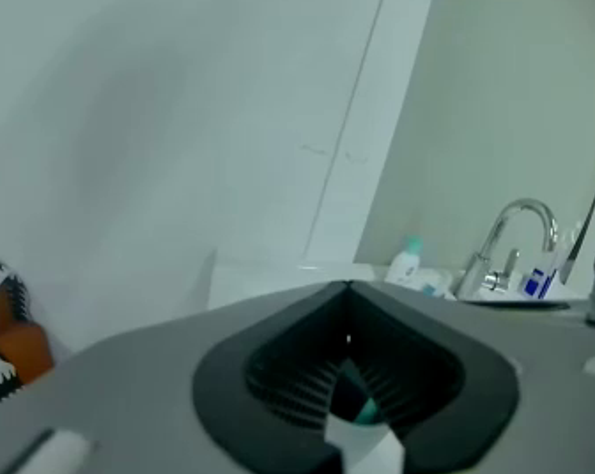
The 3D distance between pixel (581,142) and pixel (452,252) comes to 92.0 cm.
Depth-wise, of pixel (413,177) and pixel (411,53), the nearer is pixel (411,53).
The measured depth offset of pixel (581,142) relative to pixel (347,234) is 26.9 cm.
